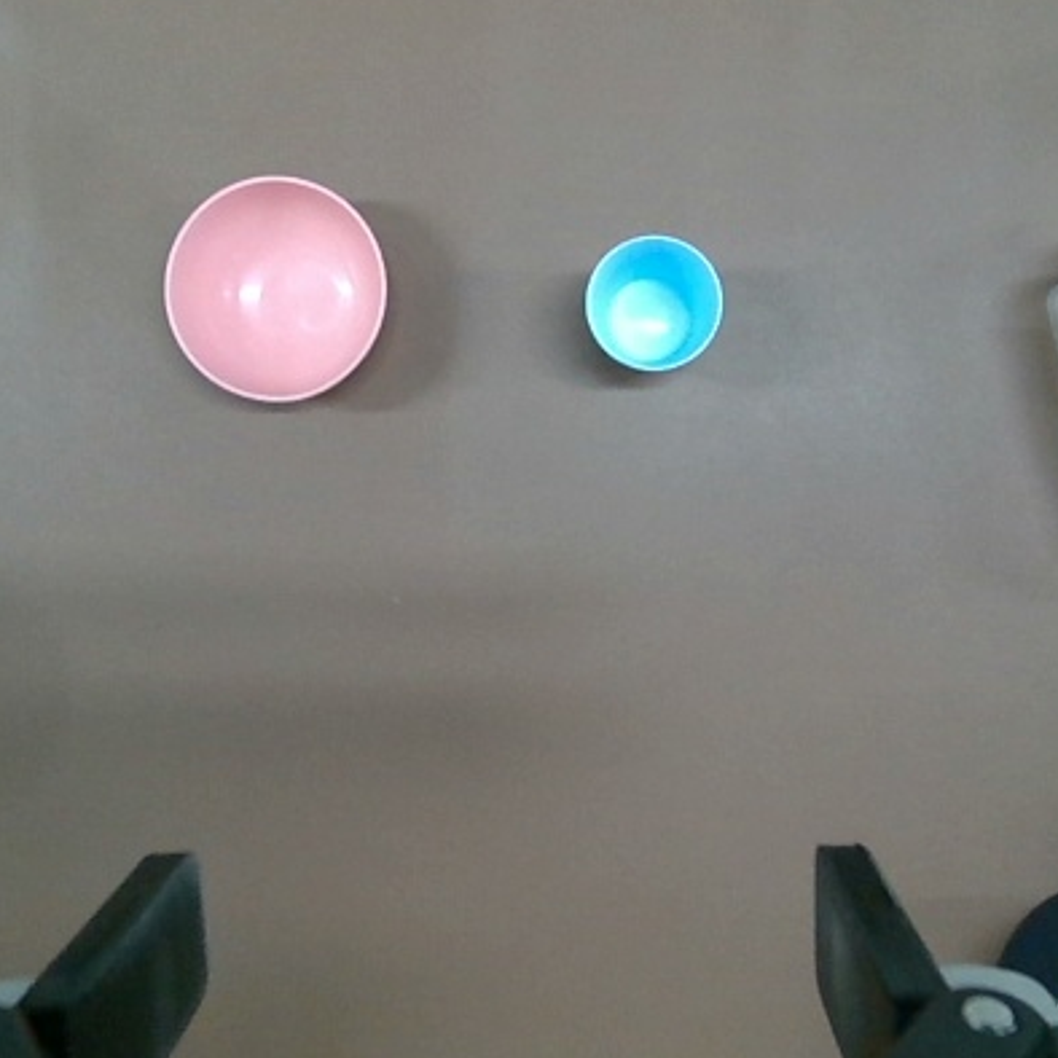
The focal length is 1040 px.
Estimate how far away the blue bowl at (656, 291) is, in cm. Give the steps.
Actual size ≈ 8.2 cm
Opposite edges: (653, 237), (653, 371)
Apparent size = 371 - 237 = 134 px
Depth = focal length * actual size / apparent size = 1040 * 8.2 / 134 = 63.6 cm
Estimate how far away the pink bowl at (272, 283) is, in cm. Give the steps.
Actual size ≈ 13.6 cm
Opposite edges: (275, 178), (275, 401)
Apparent size = 401 - 178 = 223 px
Depth = focal length * actual size / apparent size = 1040 * 13.6 / 223 = 63.4 cm
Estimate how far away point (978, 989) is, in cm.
11.0
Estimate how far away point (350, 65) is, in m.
0.666
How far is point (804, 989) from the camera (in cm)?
67.2
